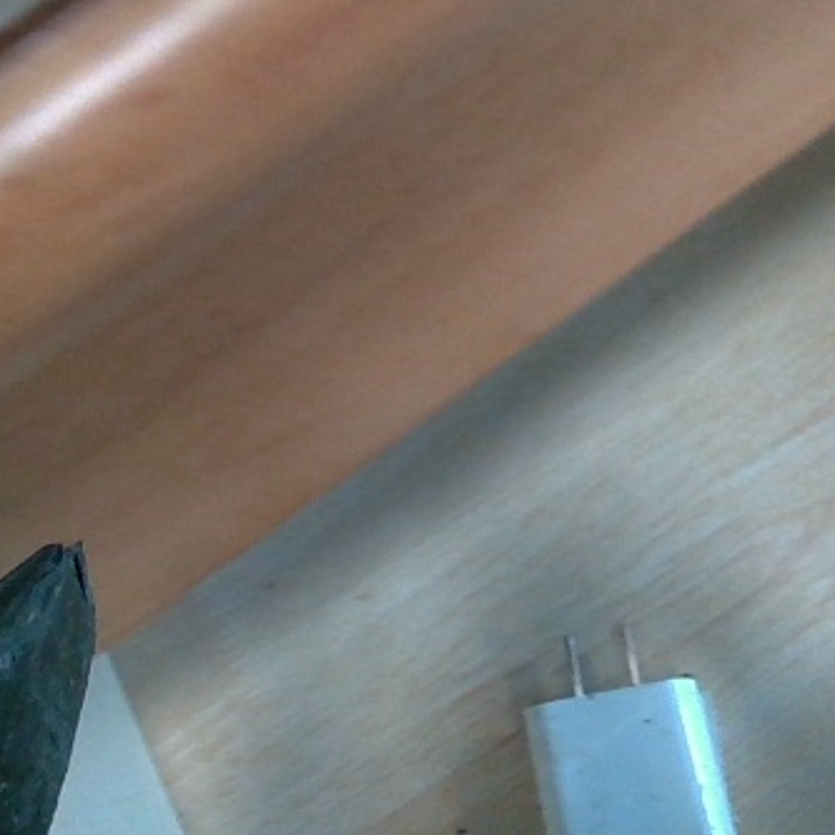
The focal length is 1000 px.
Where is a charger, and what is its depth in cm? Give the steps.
Pixel: (638, 813)
Endpoints: (544, 823), (724, 788)
Size in the image = sqrt((724 - 544)^2 + (823 - 788)^2) = 183 px
True size: about 3.8 cm
Depth = focal length * true size / size in the image = 1000 * 3.8 / 183 = 20.8 cm
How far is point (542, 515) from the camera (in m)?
0.261
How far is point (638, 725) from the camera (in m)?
0.211
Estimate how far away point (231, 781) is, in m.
0.250
